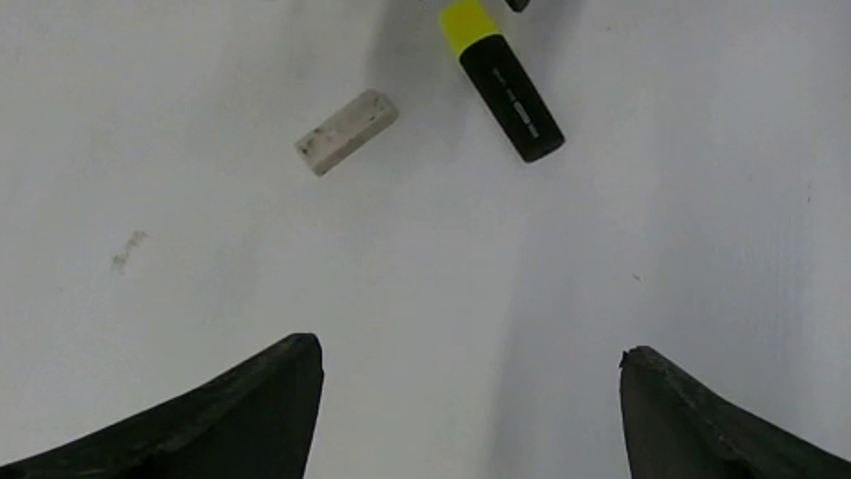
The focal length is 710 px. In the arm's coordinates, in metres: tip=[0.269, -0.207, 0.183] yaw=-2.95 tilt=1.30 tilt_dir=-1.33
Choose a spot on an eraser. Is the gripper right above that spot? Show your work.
Eraser: pixel (369, 112)
Where the gripper would land: (560, 476)
Offset right in the picture ≈ -0.094 m
Offset up in the picture ≈ 0.189 m
Picture right, in the arm's axes = (cos(yaw), sin(yaw)) = (cos(-2.95), sin(-2.95)) = (-0.982, -0.190)
Picture up, in the arm's axes = (-sin(yaw), cos(yaw)) = (0.190, -0.982)
Move = offset right · picture right + offset up · picture up = -0.094 · (-0.982, -0.190) + 0.189 · (0.190, -0.982) = (0.128, -0.168) m
Goal = tip + move = (0.269, -0.207) + (0.128, -0.168) = (0.397, -0.375) m
Length of the move = √(0.128² + (-0.168)²) = 0.211 m
Lined up (within 0.02 m)? 0.211 ≥ 0.02, so no
